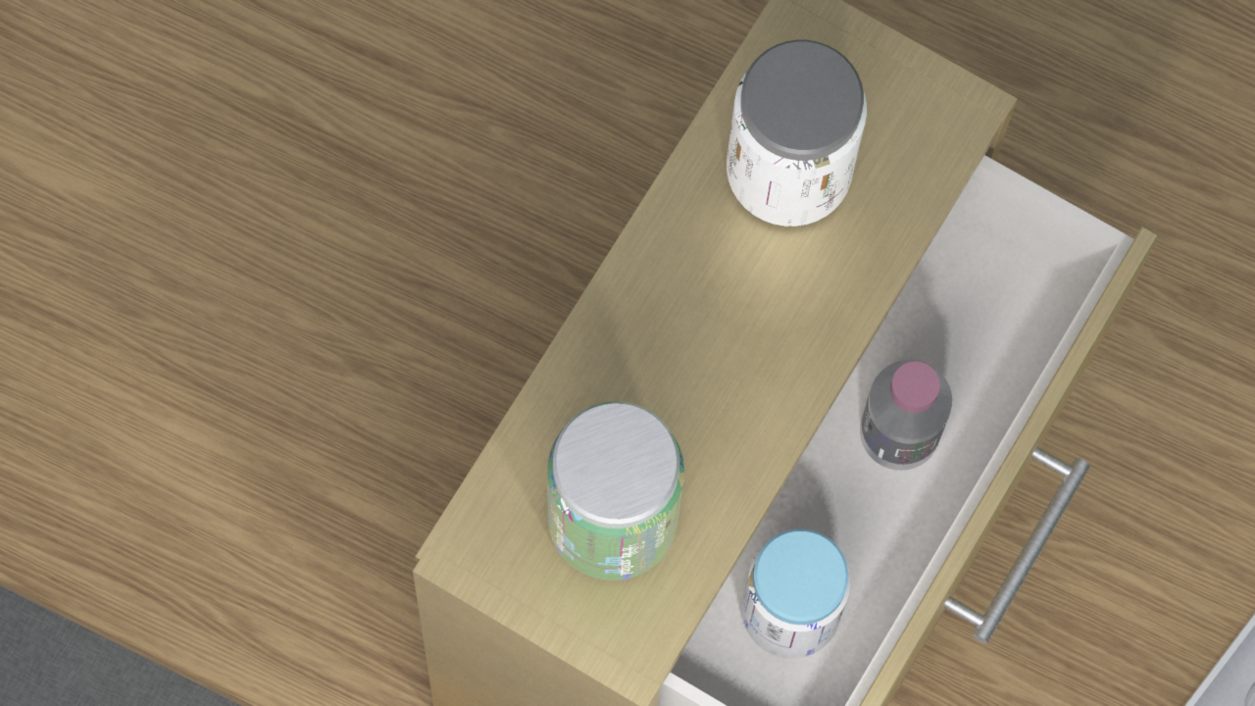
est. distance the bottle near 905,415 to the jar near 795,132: 23 centimetres
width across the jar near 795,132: 8 centimetres
